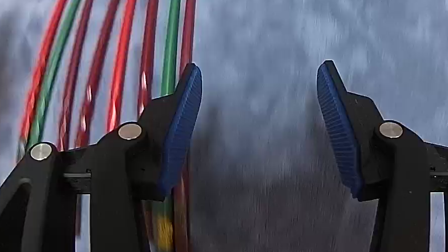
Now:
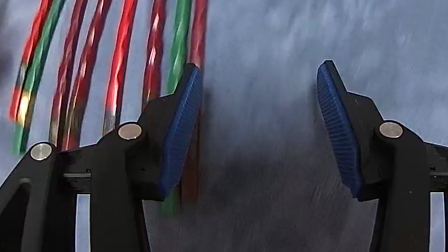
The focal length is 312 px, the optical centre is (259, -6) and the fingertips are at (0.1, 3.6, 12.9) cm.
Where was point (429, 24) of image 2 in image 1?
[408, 101]
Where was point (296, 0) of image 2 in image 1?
[275, 85]
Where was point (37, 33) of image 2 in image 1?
[32, 110]
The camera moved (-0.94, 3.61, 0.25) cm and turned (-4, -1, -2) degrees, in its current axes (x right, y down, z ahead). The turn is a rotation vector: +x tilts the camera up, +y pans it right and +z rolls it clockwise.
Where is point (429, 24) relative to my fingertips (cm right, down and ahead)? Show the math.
In image 1: (408, 101)
Lens distortion: too large to triangulate
Depth ~ 15.4 cm
Right of the camera ~ 9.4 cm
Down from the camera ~ 1.6 cm
From the fingertips = (right, down, depth) - fingertips = (9.4, 1.6, 15.4) - (0.1, 3.6, 12.9) = (9.3, -2.0, 2.5) cm
Between the fingers? no
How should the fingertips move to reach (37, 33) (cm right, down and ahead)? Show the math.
In image 1: (32, 110)
Lens distortion: too large to triangulate
Depth ~ 16.1 cm
Right of the camera ~ -14.2 cm
Down from the camera ~ 2.5 cm
From the fingertips = (right, down, depth) - fingertips = (-14.2, 2.5, 16.1) - (0.1, 3.6, 12.9) = (-14.3, -1.1, 3.2) cm
Between the fingers? no
